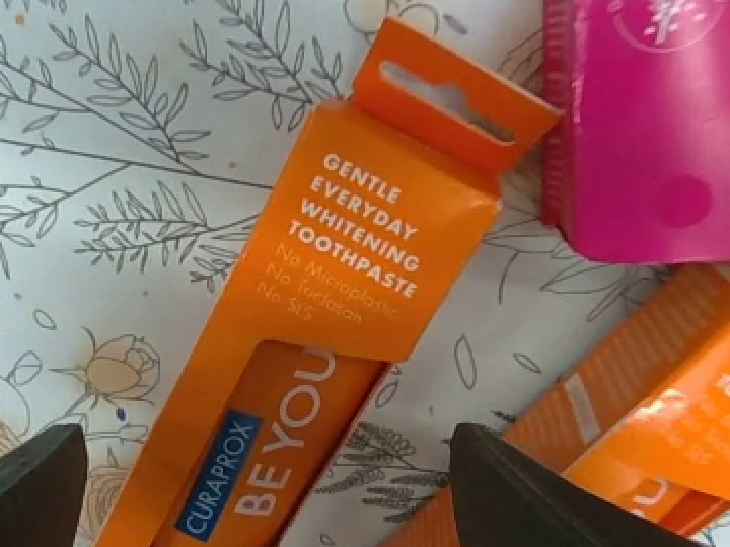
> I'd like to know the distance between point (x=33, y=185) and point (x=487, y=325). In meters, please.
0.107
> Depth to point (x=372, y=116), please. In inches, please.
5.8
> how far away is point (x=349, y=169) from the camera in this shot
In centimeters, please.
13.9
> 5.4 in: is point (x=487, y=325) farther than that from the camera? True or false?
True.
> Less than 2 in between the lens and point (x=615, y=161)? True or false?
False.
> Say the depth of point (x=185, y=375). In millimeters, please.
149
